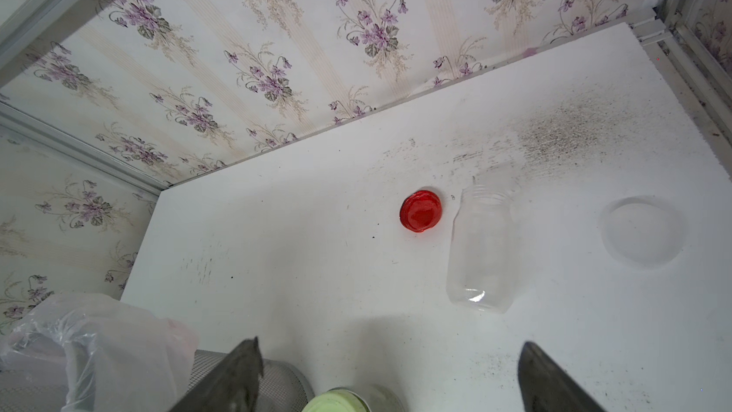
Q: Is the gripper's horizontal pixel coordinate smaller or larger than the red lid's, when x is measured from the left edge of the camera image?
A: smaller
Q: If the jar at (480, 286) were pushed sideways toward the image's nearest edge, would it go left or right?
A: right
Q: As seen from the camera, a string stretched from the gripper to the red lid would run in which direction, left or right?
A: right
Q: Measuring distance in pixels from the image's bottom edge, which of the red lid or the jar is closer?
A: the jar
